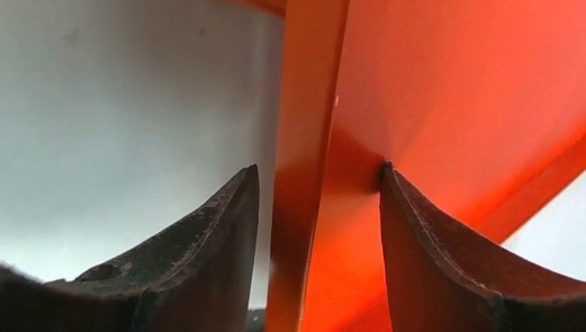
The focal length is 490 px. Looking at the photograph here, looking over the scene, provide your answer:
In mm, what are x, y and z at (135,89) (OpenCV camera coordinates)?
(-47, -23, 146)

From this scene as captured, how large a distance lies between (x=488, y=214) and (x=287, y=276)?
0.491 feet

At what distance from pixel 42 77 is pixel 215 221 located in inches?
2.62

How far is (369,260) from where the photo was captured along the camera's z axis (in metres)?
0.18

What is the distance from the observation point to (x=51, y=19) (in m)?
0.13

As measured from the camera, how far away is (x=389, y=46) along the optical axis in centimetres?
12.4

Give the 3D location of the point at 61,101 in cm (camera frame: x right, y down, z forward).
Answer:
(-6.4, -1.8, 13.6)

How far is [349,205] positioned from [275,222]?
2.5 centimetres

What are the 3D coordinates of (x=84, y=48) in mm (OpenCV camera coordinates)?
(-57, -32, 134)

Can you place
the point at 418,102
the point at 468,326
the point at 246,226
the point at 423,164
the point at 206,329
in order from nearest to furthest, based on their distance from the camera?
1. the point at 468,326
2. the point at 206,329
3. the point at 246,226
4. the point at 418,102
5. the point at 423,164

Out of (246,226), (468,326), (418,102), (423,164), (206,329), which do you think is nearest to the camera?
(468,326)

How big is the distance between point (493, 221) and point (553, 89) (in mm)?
74

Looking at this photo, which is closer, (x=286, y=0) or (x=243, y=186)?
(x=286, y=0)

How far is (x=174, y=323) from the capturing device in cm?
6.7

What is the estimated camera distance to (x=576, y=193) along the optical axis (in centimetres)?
35.9

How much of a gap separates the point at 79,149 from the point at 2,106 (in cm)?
2.3

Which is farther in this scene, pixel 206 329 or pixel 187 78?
pixel 187 78

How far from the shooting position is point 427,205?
0.11 m

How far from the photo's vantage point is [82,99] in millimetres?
139

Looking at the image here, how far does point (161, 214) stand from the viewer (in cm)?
16.7

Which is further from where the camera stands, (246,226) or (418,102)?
(418,102)

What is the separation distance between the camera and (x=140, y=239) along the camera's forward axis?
16.6 cm

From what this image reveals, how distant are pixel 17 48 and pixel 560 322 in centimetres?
13.3
